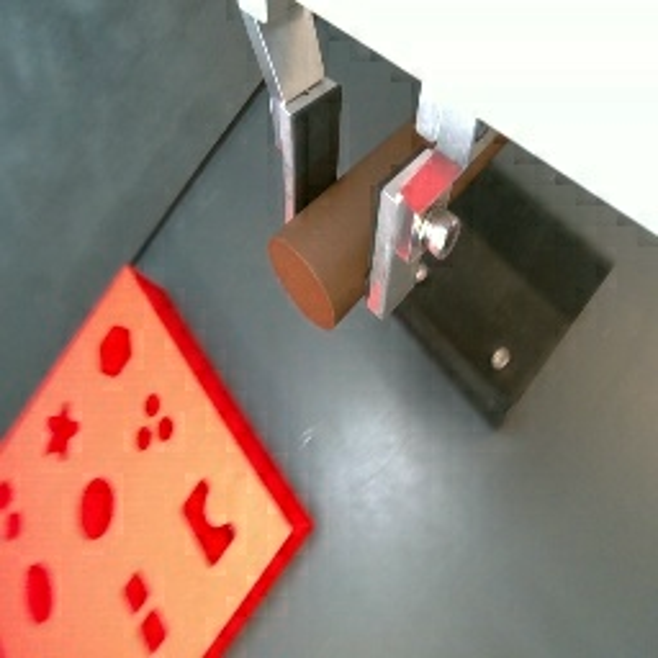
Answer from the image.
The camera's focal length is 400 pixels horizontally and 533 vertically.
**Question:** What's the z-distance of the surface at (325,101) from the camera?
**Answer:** It's 13.6 cm away.

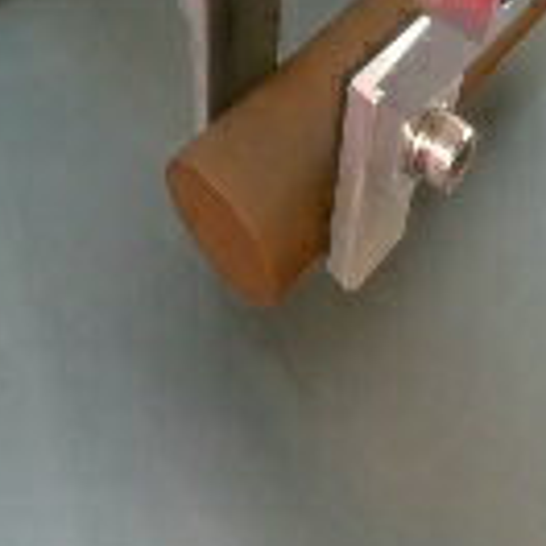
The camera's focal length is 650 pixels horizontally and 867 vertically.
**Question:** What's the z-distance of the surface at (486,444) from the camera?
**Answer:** It's 15.4 cm away.

